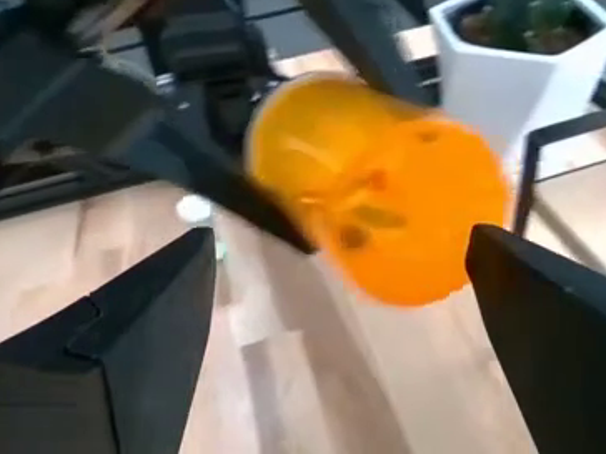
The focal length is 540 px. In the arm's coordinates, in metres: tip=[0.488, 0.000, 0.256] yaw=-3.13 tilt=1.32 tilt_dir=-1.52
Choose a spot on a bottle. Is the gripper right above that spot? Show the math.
Bottle: pixel (382, 190)
Spot straight below the gripper: below the image
Offset right in the image ≈ 0.008 m
Offset up in the image ≈ 0.019 m
Image right, in the arm's axes = (cos(yaw), sin(yaw)) = (cos(-3.13), sin(-3.13)) = (-1.000, -0.012)
Image up, in the arm's axes = (-sin(yaw), cos(yaw)) = (0.012, -1.000)
Move = offset right × image right + offset up × image up = 0.008 × (-1.000, -0.012) + 0.019 × (0.012, -1.000) = (-0.008, -0.019) m
Target = tip + move = (0.488, 0.000) + (-0.008, -0.019) = (0.480, -0.019) m
Distance to move = √((-0.008)² + (-0.019)²) = 0.021 m
Lined up (within 0.02 m)? 0.021 ≥ 0.02, so no
